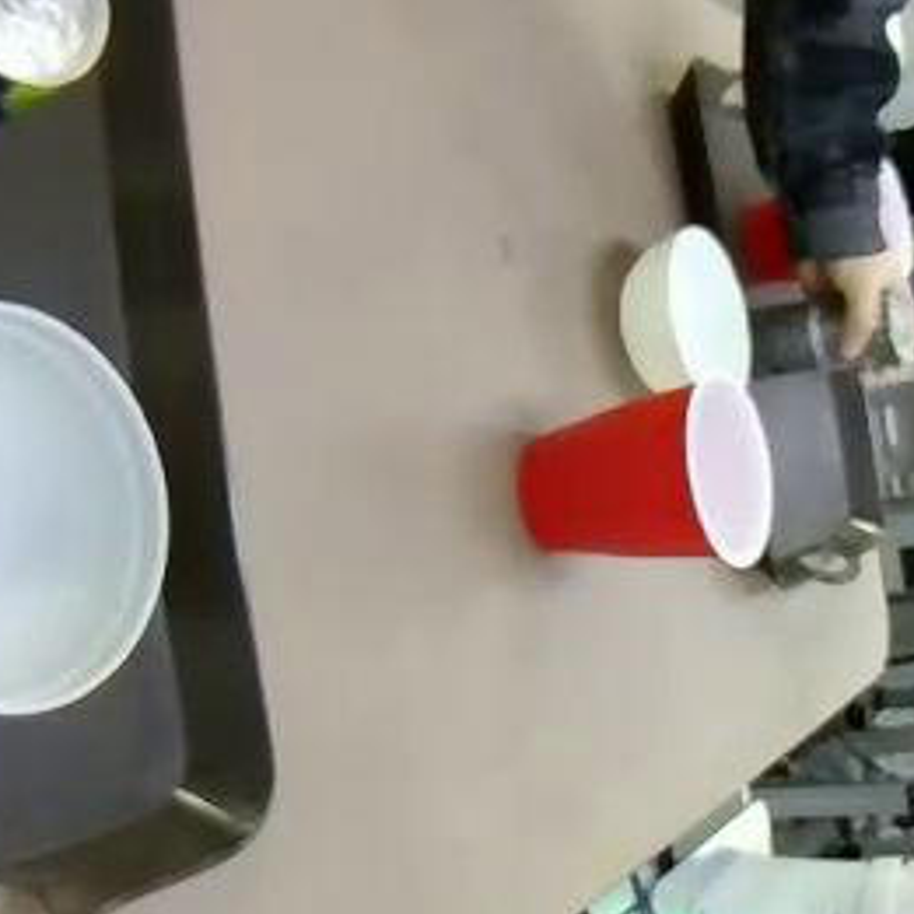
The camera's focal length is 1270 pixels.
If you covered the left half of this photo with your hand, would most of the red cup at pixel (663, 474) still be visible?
yes
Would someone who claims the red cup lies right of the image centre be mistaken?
no
